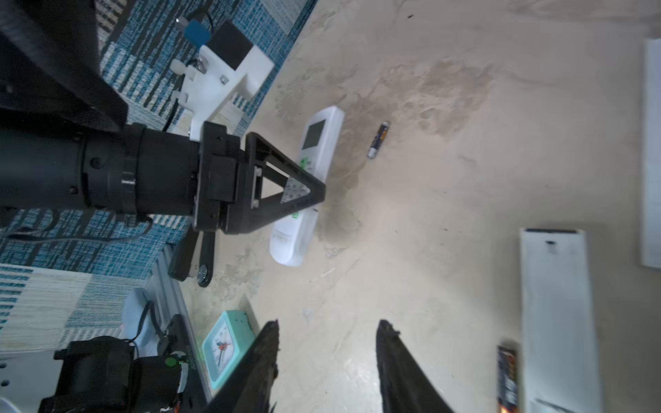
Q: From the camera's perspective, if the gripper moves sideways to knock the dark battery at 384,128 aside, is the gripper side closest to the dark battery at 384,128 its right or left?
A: Right
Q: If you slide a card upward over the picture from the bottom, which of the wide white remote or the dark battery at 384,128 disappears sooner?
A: The wide white remote
